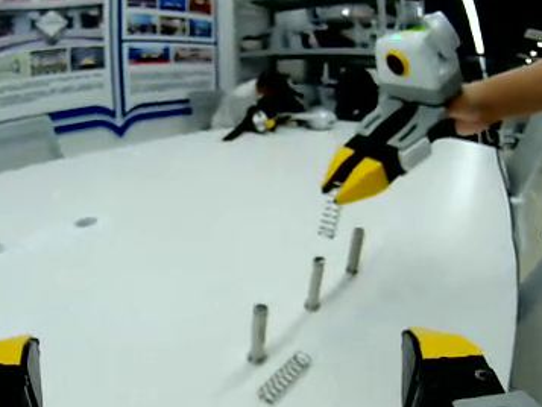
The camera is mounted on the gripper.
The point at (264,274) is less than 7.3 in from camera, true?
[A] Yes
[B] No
[B]
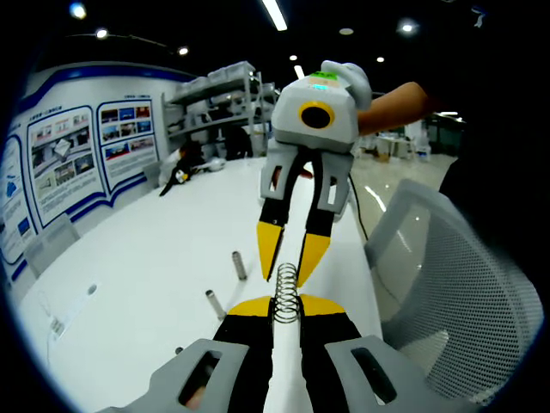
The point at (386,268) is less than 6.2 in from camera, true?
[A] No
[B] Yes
[A]
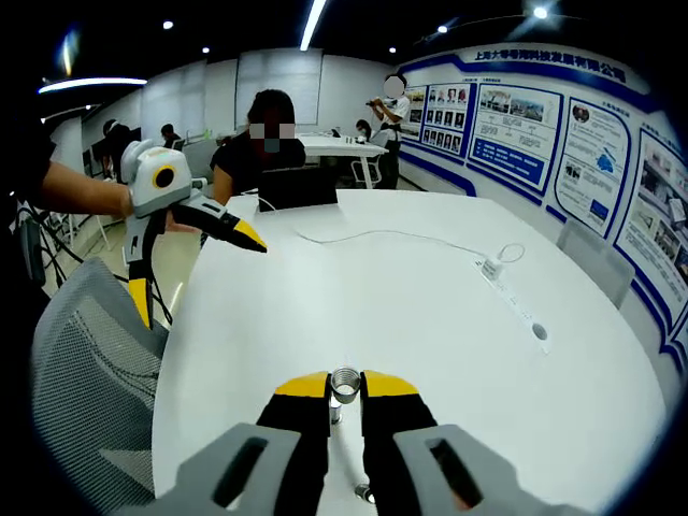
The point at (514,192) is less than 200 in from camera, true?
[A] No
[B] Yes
[B]
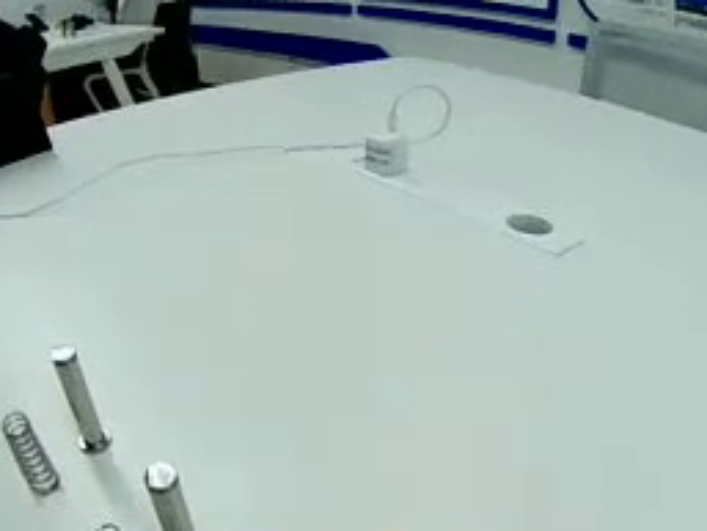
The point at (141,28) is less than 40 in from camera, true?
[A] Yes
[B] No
[B]
